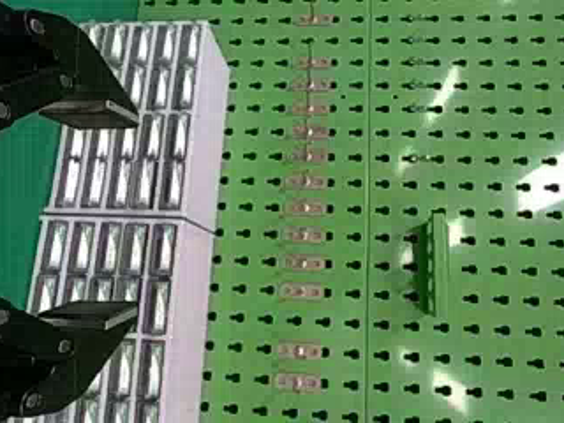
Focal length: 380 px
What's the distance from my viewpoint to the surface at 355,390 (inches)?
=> 24.4 in
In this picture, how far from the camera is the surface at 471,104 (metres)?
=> 0.699 m
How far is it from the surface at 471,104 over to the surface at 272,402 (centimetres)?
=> 64.5 cm
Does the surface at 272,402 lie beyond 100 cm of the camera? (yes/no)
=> no
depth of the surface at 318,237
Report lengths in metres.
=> 0.683 m
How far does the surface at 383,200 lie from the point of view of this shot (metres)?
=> 0.683 m
